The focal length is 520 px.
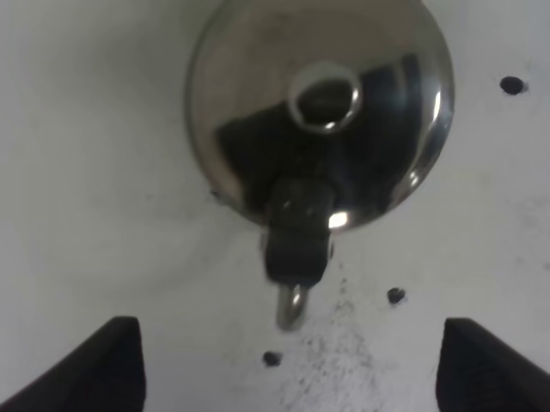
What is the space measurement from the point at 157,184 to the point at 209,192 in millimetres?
25

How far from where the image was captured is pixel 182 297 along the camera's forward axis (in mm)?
248

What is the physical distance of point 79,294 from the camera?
0.249 m

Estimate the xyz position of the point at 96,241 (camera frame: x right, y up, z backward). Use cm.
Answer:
(-8.4, -1.9, -25.0)

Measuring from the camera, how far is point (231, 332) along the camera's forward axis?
0.246 meters

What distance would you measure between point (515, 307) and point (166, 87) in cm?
19.4

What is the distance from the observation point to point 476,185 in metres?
0.246

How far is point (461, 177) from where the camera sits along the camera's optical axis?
246mm

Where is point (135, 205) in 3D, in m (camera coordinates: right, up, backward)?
(-0.066, -0.002, -0.250)

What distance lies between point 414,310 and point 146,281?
12.6 cm

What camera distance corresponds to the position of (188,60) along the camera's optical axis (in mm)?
252

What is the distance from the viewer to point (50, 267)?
24.9 cm

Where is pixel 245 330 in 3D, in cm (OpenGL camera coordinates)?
(-1.4, -6.0, -24.6)

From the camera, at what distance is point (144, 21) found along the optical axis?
0.833 ft

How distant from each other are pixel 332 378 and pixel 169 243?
9.8 centimetres

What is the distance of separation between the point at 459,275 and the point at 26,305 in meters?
0.203

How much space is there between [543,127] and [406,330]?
0.376ft

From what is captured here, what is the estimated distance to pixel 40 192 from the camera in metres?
0.252
